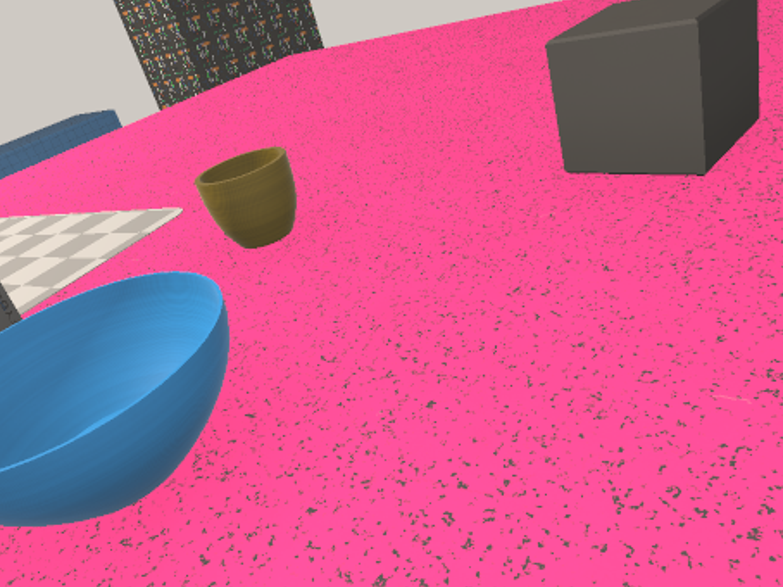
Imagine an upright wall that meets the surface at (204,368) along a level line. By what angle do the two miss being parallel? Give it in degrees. 12 degrees
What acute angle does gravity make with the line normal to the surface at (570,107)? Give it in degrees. 90 degrees
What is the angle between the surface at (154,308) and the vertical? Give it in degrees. 21 degrees
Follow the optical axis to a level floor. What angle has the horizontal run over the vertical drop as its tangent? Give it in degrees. 62 degrees
